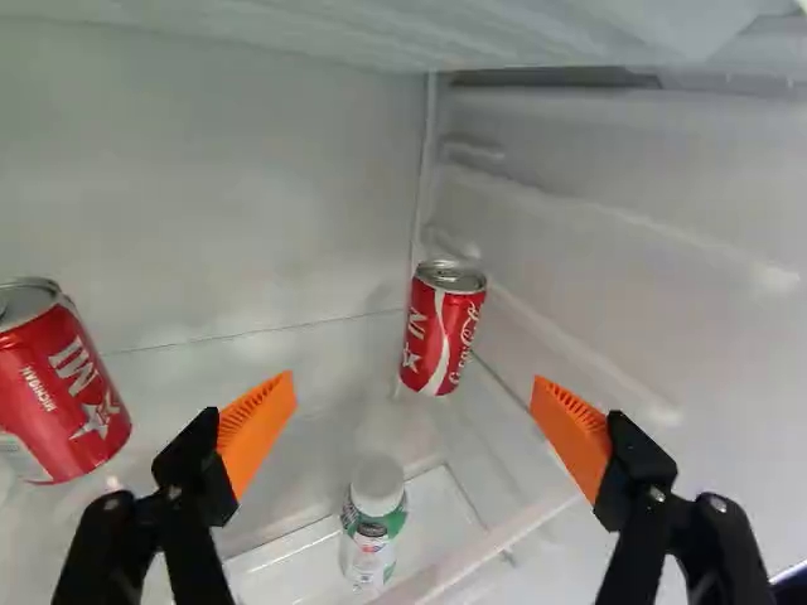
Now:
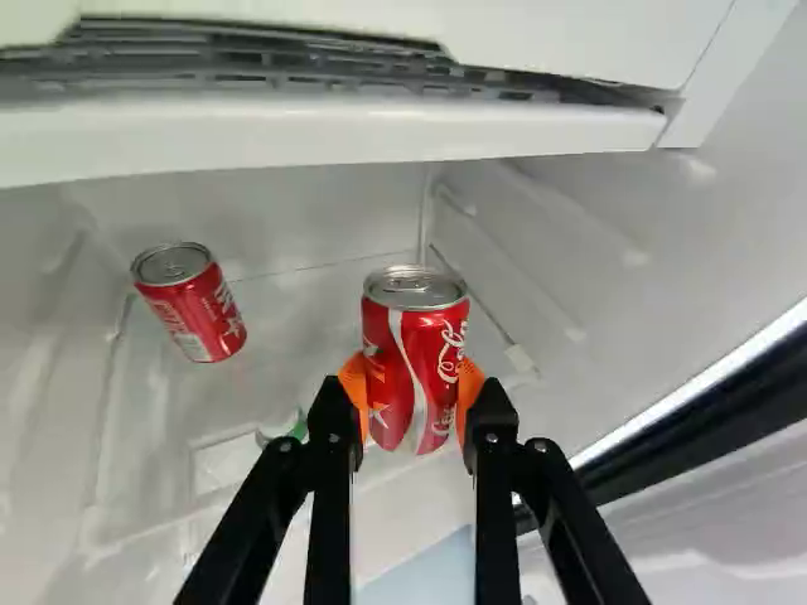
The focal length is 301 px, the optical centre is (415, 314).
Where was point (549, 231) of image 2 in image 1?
[595, 262]
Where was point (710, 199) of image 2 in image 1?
out of view
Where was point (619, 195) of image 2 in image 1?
[720, 191]
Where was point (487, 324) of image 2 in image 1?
[505, 403]
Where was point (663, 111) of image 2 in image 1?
out of view
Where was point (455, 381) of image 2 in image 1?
moved
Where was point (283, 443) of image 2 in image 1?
moved
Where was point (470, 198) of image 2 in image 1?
[471, 239]
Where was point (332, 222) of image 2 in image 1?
[294, 271]
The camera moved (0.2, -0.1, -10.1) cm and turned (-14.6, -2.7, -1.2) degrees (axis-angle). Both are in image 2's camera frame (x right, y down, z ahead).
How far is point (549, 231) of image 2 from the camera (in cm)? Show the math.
In image 1: (595, 262)
Lens distortion: small
Without the rotation = (595, 262) rotated by (14.6, 2.7, 1.2) degrees = (633, 179)
Shift in x = 633 - 549 = 84 px
Pixels from centre = 633 - 415 = 218 px
Depth = (focal length * move right - pixels from centre * move ahead) / shift = (301 * 0.2 - 218 * (-10.1)) / 84 = (60.2 - (-2201.8)) / 84 = 2262 / 84 = 26.9 cm
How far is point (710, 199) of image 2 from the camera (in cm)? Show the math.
In image 1: out of view, so can't triangulate
Estimated depth: about 16.7 cm
